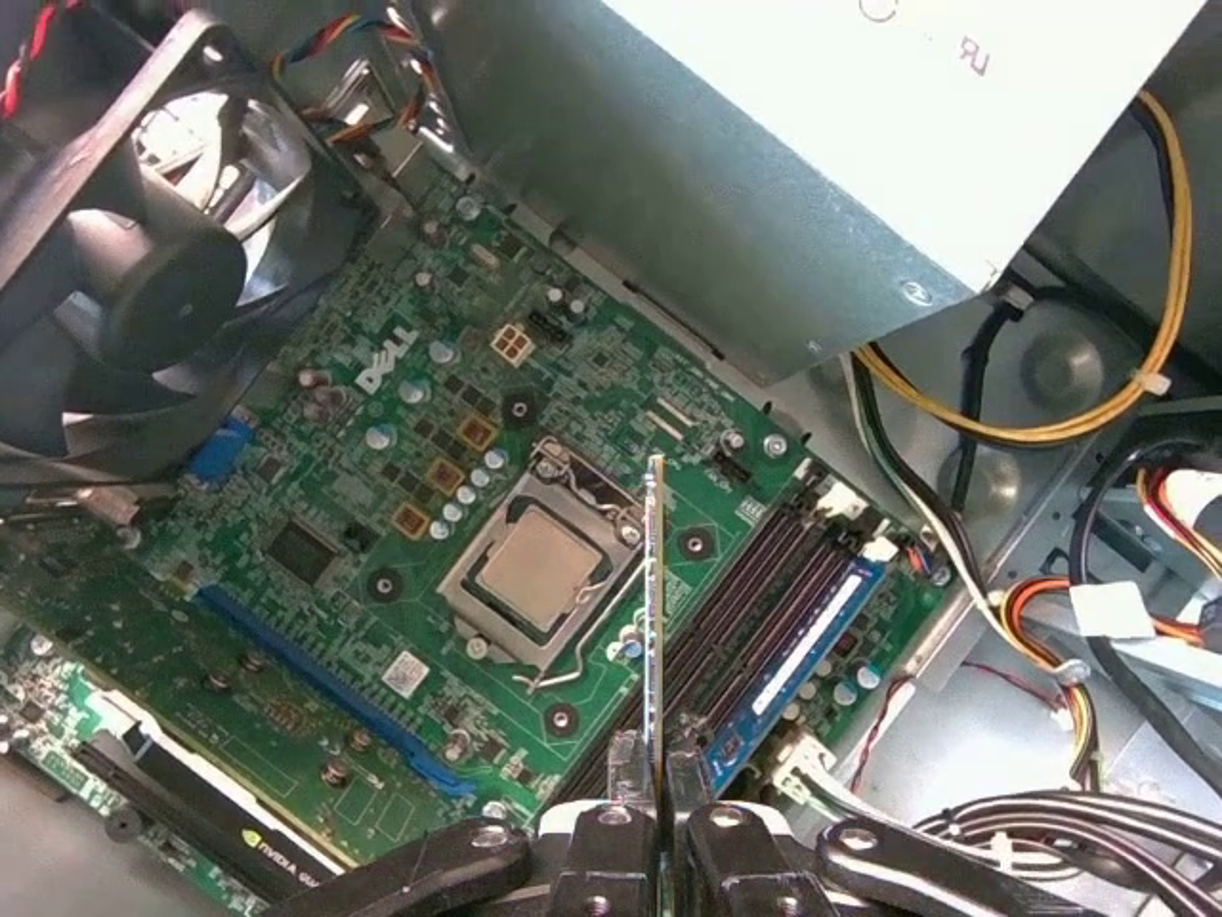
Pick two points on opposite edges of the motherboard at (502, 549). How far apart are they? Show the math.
Actual size ≈ 23.2 cm
Edge pixels: (167, 821), (715, 378)
Apparent size = √((715 - 167)² + (821 - 378)²) = 705 px
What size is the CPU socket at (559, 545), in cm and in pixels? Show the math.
Actual size ≈ 6.8 cm
Edge pixels: (490, 645), (606, 479)
Apparent size = √((606 - 490)² + (645 - 479)²) = 203 px
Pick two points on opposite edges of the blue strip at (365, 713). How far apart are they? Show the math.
Actual size ≈ 11.1 cm
Edge pixels: (204, 587), (467, 794)
Apparent size = √((467 - 204)² + (794 - 587)²) = 335 px
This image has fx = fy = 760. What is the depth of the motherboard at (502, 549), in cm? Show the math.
Distance from the camera = focal length · actual size / apparent size = 760 · 23.2 / 705 = 25.0 cm
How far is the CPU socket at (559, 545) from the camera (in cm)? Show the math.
Distance from the camera = focal length · actual size / apparent size = 760 · 6.8 / 203 = 25.5 cm
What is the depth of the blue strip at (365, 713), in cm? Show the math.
Distance from the camera = focal length · actual size / apparent size = 760 · 11.1 / 335 = 25.2 cm
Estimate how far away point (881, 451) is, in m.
0.257
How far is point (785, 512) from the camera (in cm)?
25.5
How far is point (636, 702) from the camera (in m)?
0.254
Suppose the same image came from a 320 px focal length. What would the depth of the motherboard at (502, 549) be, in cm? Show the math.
Distance from the camera = focal length · actual size / apparent size = 320 · 23.2 / 705 = 10.5 cm
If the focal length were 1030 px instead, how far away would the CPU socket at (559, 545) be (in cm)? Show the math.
Distance from the camera = focal length · actual size / apparent size = 1030 · 6.8 / 203 = 34.5 cm
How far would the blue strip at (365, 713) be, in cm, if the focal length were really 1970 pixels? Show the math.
Distance from the camera = focal length · actual size / apparent size = 1970 · 11.1 / 335 = 65.3 cm
